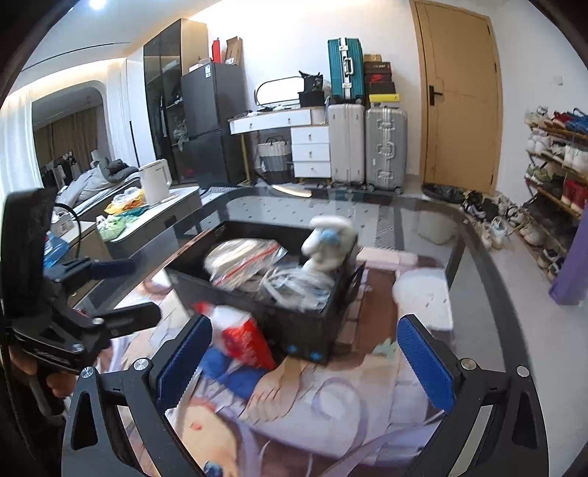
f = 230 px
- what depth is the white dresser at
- Approx. 72 inches
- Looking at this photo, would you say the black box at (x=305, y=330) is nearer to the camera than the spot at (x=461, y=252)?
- Yes
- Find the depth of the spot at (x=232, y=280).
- Approx. 8 inches
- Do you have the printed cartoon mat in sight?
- Yes
